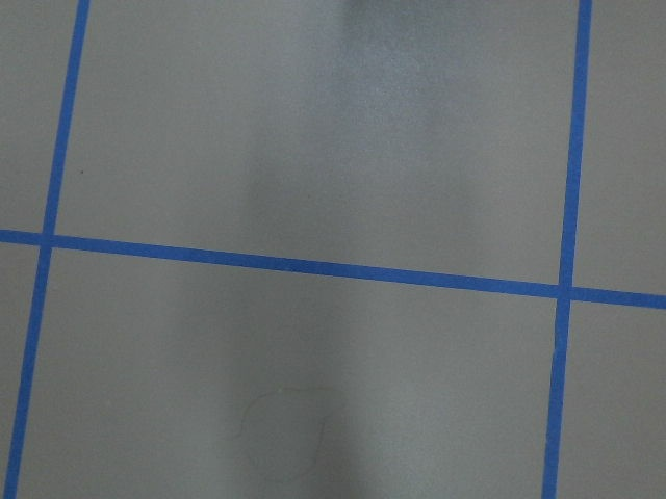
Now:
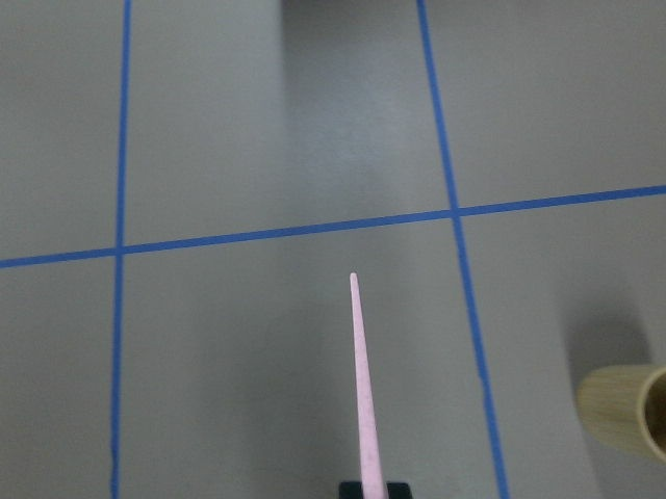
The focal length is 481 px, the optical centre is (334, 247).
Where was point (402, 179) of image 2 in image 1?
[494, 220]
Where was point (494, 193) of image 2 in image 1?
[631, 275]
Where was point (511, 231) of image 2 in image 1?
[641, 340]
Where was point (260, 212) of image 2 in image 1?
[267, 226]
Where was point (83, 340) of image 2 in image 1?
out of view
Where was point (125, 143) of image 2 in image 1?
[76, 67]
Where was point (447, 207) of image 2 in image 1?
[554, 281]
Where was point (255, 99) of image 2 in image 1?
[290, 34]
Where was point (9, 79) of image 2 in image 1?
out of view
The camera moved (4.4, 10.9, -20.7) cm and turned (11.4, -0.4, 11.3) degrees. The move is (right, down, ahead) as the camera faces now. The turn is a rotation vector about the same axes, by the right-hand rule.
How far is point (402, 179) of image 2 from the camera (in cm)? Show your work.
Same point in image 1: (494, 220)
Lens distortion: small
Without the rotation = (494, 220) rotated by (-11.4, 0.4, -11.3) degrees = (499, 284)
Shift in y = 284 − 179 = 105 px
Pixels from centre = 284 − 247 = 37 px
Depth = (focal length × move down − pixels from centre × move ahead) ÷ shift = (481 × 10.9 − 37 × (-20.7)) ÷ 105 = (5242.9 − (-765.9)) ÷ 105 = 6008.8 ÷ 105 = 57.2 cm
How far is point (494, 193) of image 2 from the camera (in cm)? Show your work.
Same point in image 1: (631, 275)
Lens distortion: small
Without the rotation = (631, 275) rotated by (-11.4, 0.4, -11.3) degrees = (651, 312)
Shift in x = 651 − 494 = 157 px
Pixels from centre = 651 − 334 = 317 px
Depth = (focal length × move right − pixels from centre × move ahead) ÷ shift = (481 × 4.4 − 317 × (-20.7)) ÷ 157 = (2116.4 − (-6561.9)) ÷ 157 = 8678.3 ÷ 157 = 55.3 cm
